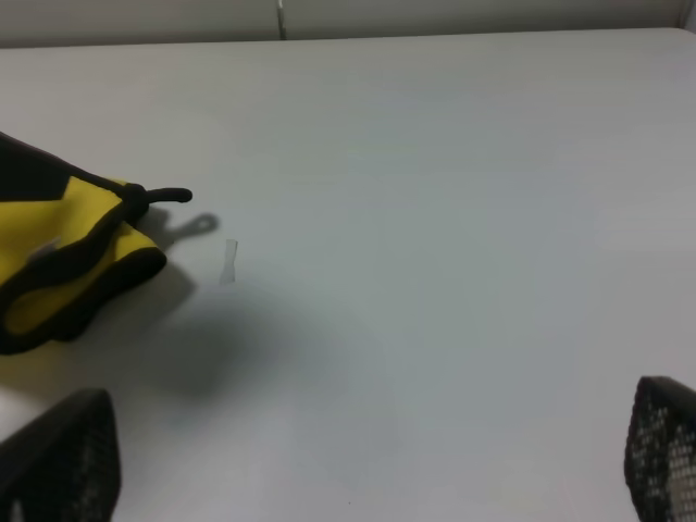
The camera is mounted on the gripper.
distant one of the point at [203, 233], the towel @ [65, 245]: the point at [203, 233]
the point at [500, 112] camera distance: 21.9 inches
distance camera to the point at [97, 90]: 23.6 inches
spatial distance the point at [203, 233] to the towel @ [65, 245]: 4.6 inches
